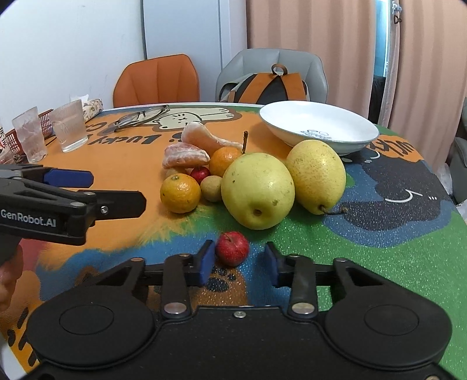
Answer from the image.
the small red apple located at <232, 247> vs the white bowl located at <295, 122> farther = the white bowl
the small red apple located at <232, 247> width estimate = 2.5 cm
